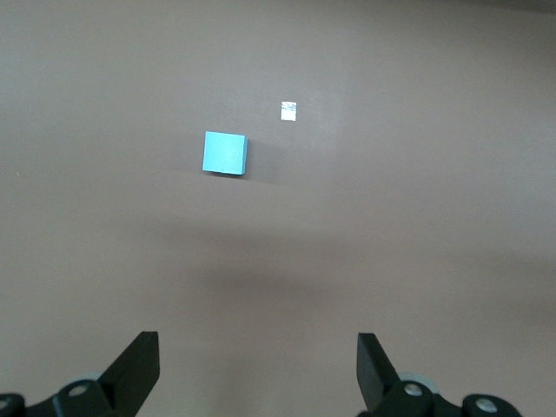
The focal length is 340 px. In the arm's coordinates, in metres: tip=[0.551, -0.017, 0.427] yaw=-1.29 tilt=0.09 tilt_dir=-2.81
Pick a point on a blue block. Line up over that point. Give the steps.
Blue block: at (224, 154)
Where the gripper would land: (273, 205)
Error right in the picture ≈ -0.076 m
Error up in the picture ≈ 0.090 m
Picture right, in the arm's axes = (cos(yaw), sin(yaw)) = (cos(-1.29), sin(-1.29)) = (0.277, -0.961)
Picture up, in the arm's axes = (-sin(yaw), cos(yaw)) = (0.961, 0.277)
Move = error right × picture right + error up × picture up = -0.076 × (0.277, -0.961) + 0.090 × (0.961, 0.277) = (0.065, 0.098) m
Goal = tip + move = (0.551, -0.017) + (0.065, 0.098) = (0.616, 0.081) m
Distance to move = √(0.065² + 0.098²) = 0.118 m
Lined up already (within 0.02 m)? 0.118 ≥ 0.02, so no
